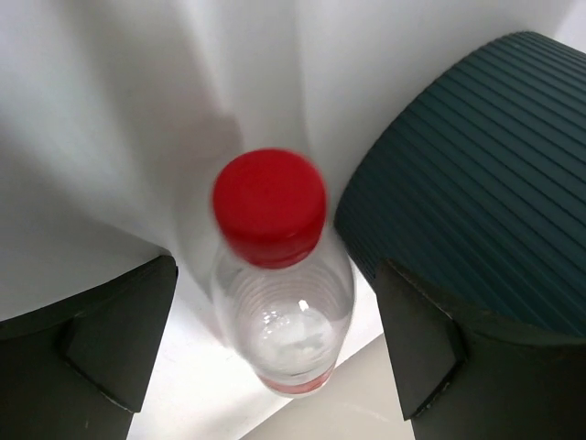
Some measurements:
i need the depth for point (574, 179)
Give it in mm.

130 millimeters

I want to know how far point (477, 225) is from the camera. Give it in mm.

144 millimeters

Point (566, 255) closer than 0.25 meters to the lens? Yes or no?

yes

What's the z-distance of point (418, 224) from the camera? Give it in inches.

6 inches

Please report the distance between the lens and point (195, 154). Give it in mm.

115 millimeters

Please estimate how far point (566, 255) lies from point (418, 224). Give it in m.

0.05 meters

